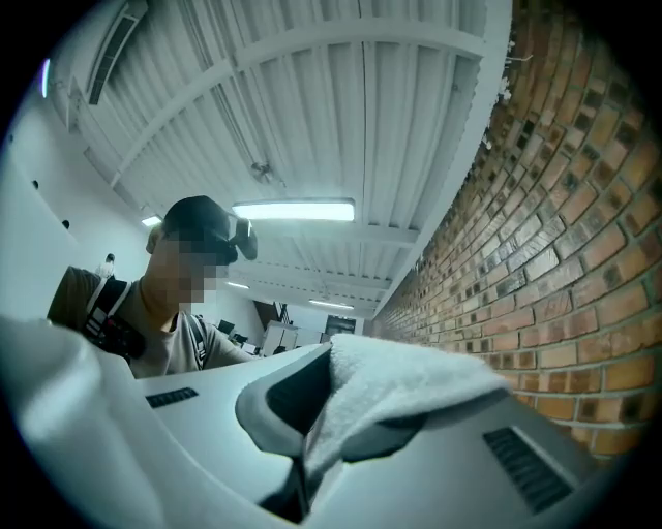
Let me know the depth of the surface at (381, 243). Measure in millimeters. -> 1704
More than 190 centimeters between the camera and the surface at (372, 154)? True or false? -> False.
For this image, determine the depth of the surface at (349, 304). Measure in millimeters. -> 4189
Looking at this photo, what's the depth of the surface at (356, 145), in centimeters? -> 101.5
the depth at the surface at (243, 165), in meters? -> 1.303
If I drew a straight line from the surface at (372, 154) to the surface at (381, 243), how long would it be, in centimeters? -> 92.6
